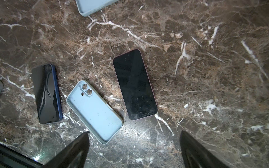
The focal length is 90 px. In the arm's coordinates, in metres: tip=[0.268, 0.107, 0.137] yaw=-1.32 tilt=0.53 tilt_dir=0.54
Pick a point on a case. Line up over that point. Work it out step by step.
Case: pixel (94, 112)
Spot straight below the gripper: (142, 109)
Error right in the picture: about -0.120 m
Error up in the picture: about -0.012 m
Picture right, in the arm's axes = (cos(yaw), sin(yaw)) = (cos(-1.32), sin(-1.32)) = (0.248, -0.969)
Picture up, in the arm's axes = (-sin(yaw), cos(yaw)) = (0.969, 0.248)
Move = error right * picture right + error up * picture up = -0.120 * (0.248, -0.969) + (-0.012) * (0.969, 0.248) = (-0.041, 0.113) m
Target = tip + move = (0.268, 0.107) + (-0.041, 0.113) = (0.227, 0.220) m
Distance to move = sqrt((-0.041)^2 + 0.113^2) = 0.120 m
Already lined up (within 0.02 m)? 0.120 >= 0.02, so no
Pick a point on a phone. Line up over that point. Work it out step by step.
Phone: pixel (134, 84)
Spot straight below the gripper: (142, 109)
Error right in the picture: about -0.016 m
Error up in the picture: about 0.053 m
Picture right, in the arm's axes = (cos(yaw), sin(yaw)) = (cos(-1.32), sin(-1.32)) = (0.248, -0.969)
Picture up, in the arm's axes = (-sin(yaw), cos(yaw)) = (0.969, 0.248)
Move = error right * picture right + error up * picture up = -0.016 * (0.248, -0.969) + 0.053 * (0.969, 0.248) = (0.047, 0.029) m
Target = tip + move = (0.268, 0.107) + (0.047, 0.029) = (0.315, 0.136) m
Distance to move = sqrt(0.047^2 + 0.029^2) = 0.055 m
Already lined up (within 0.02 m)? 0.055 >= 0.02, so no
